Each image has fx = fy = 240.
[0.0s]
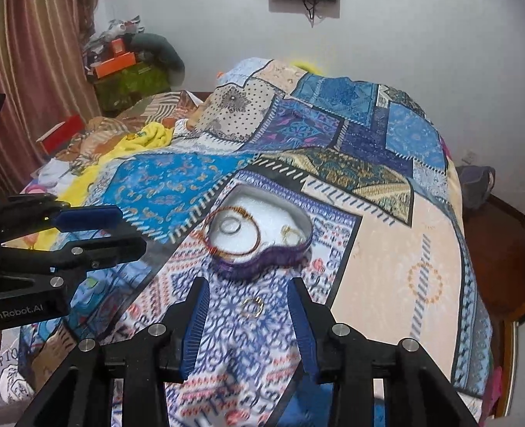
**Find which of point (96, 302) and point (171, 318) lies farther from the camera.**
point (96, 302)

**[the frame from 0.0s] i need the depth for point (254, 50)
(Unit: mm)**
1287 mm

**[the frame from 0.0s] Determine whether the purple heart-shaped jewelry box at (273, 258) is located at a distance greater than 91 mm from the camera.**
yep

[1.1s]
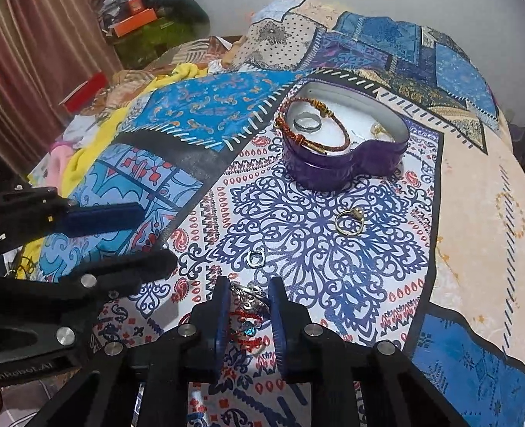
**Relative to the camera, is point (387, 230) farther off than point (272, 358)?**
yep

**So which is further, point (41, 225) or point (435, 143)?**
point (435, 143)

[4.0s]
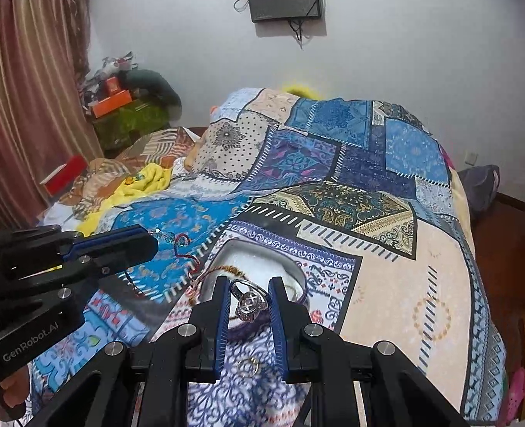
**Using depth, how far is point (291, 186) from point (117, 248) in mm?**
349 mm

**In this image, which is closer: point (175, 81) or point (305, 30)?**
point (305, 30)

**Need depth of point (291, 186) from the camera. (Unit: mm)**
431 mm

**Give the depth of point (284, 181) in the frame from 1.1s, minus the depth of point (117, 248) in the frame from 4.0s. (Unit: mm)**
57 mm

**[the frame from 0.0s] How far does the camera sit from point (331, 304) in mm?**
204 mm

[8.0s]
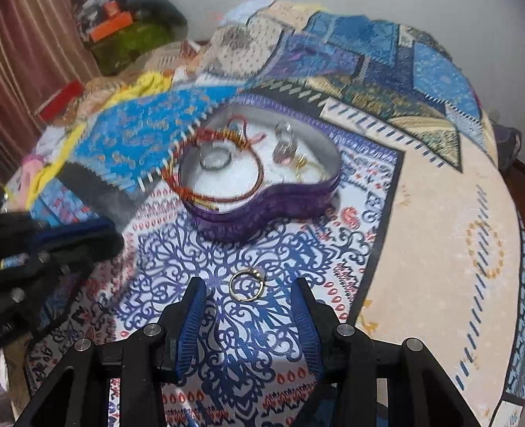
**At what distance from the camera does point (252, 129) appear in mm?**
168 mm

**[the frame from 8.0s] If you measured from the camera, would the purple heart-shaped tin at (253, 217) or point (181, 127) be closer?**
the purple heart-shaped tin at (253, 217)

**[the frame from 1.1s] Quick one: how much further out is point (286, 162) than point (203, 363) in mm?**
111 mm

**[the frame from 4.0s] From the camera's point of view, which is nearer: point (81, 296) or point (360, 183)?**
point (81, 296)

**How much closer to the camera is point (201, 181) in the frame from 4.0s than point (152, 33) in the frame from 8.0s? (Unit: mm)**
595 mm

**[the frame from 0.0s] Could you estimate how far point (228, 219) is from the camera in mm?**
240 mm

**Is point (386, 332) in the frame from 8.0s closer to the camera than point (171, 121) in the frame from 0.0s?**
yep

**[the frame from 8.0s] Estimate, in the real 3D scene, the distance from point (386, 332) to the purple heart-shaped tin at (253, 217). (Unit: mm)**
102 mm

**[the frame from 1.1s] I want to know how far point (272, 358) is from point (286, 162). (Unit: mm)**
131 mm

